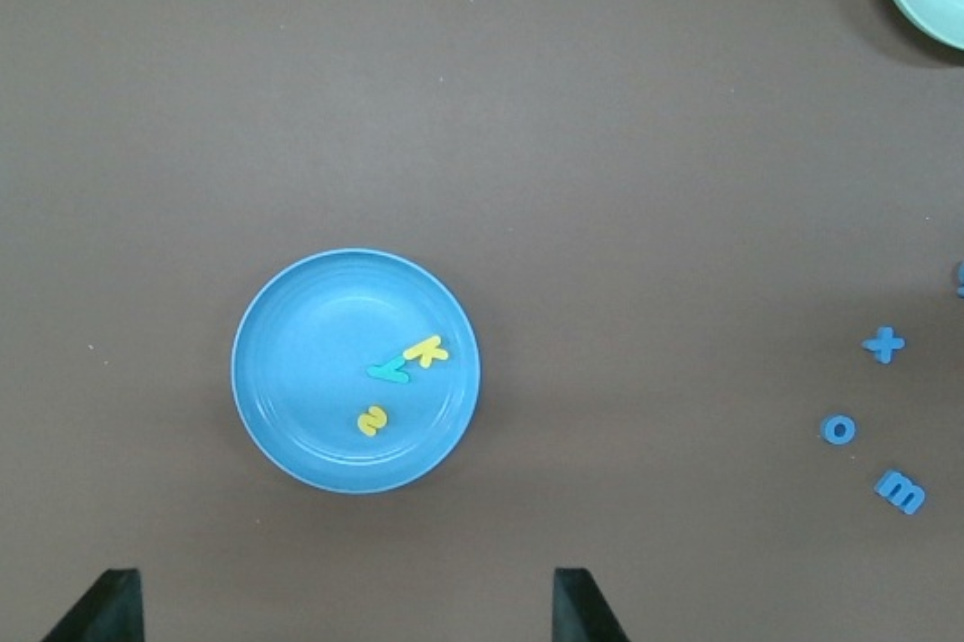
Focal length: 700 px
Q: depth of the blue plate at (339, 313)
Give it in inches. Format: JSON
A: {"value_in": 22.3}
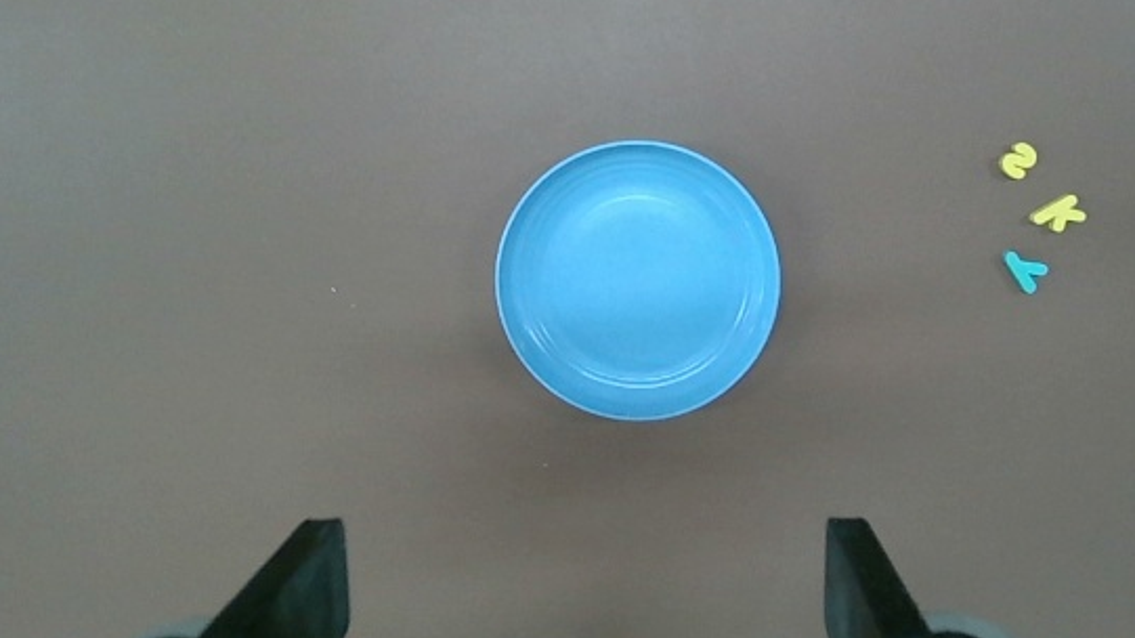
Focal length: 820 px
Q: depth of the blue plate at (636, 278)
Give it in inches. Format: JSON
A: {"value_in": 22.9}
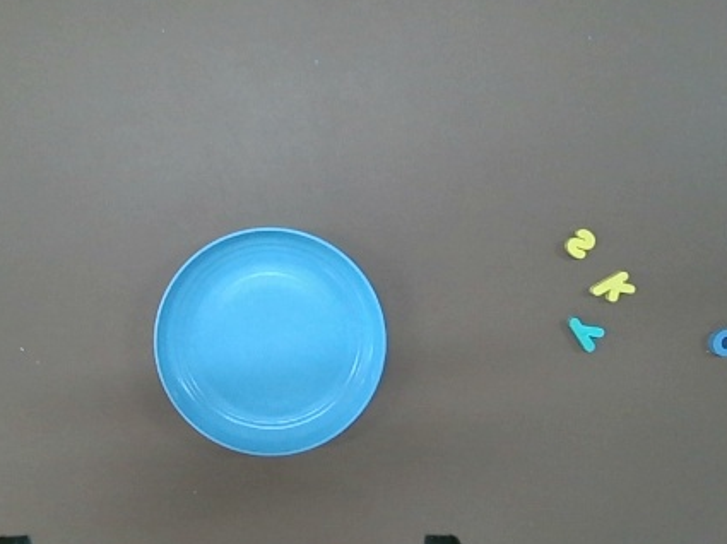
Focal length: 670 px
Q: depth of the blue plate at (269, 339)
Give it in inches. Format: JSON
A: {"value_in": 22.9}
